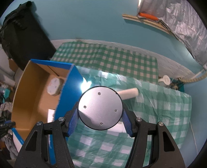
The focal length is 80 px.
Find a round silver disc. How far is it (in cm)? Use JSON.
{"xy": [100, 108], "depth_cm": 10.1}
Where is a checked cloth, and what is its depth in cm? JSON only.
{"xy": [161, 110], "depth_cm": 20.2}
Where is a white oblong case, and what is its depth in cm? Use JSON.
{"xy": [129, 95], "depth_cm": 20.6}
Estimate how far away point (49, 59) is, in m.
1.023
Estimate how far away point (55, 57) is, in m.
0.806
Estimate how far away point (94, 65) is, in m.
0.674
